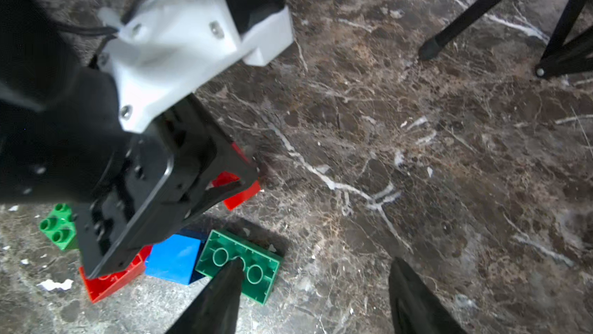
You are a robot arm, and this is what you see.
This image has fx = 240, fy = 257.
Straight-line range from the fingertips to the blue brick: 151 millimetres.
